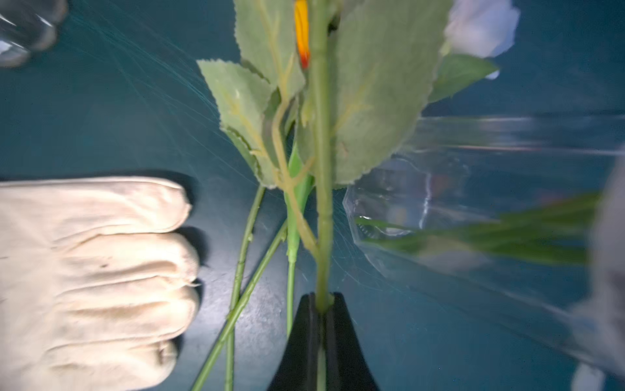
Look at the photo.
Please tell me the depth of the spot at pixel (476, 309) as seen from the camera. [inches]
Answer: 8.7 inches
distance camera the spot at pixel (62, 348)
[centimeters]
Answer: 14.4 centimeters
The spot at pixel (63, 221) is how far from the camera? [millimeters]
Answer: 141 millimeters
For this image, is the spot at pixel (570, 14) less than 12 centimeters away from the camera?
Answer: no
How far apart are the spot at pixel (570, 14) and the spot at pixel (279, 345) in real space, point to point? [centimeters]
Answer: 42.9 centimeters
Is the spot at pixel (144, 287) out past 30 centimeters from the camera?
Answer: no
